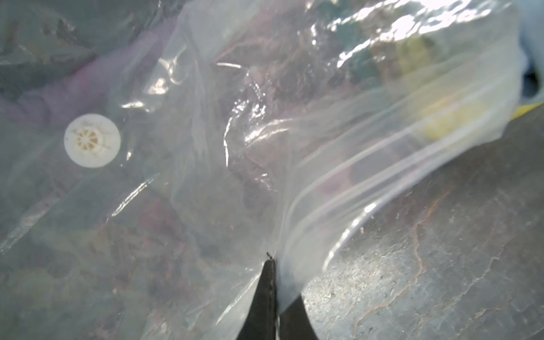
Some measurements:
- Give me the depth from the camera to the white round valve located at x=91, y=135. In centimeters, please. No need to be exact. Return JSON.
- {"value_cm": 21}
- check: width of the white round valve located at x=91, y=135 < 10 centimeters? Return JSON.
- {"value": true}
